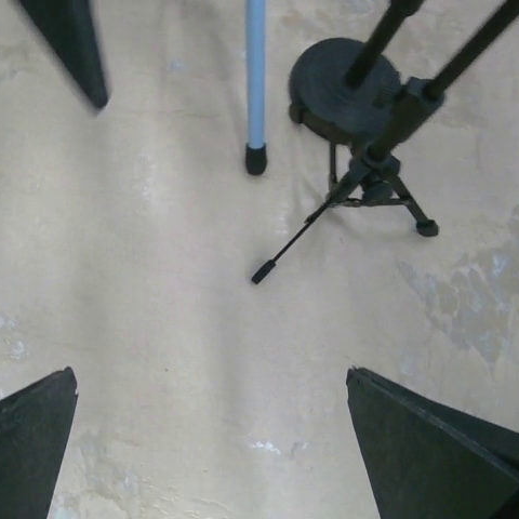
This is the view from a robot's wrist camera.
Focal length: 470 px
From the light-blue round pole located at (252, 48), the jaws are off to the left as seen in the photo.
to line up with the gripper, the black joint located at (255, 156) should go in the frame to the left.
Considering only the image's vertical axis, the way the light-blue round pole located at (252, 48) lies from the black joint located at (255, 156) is up.
